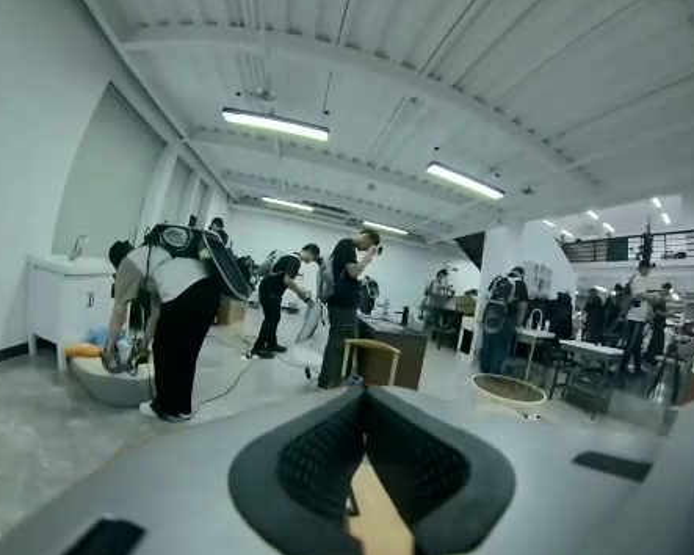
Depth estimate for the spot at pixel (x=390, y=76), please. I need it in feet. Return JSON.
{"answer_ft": 4.8}
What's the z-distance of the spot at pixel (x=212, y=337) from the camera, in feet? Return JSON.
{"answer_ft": 10.0}
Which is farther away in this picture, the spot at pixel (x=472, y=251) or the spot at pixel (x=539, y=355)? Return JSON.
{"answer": "spot at pixel (x=472, y=251)"}
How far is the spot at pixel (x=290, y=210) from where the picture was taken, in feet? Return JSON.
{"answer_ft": 16.7}
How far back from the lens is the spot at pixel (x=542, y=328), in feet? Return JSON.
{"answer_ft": 9.6}
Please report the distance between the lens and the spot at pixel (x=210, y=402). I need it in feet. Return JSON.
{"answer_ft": 5.2}
